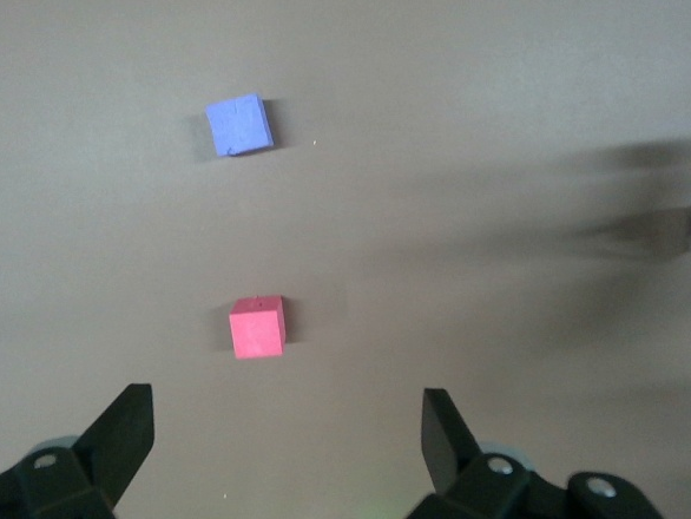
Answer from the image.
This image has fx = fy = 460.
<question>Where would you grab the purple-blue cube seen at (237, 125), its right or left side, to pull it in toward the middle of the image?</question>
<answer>Right.</answer>
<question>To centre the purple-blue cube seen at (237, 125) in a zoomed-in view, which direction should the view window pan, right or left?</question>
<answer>Left.</answer>
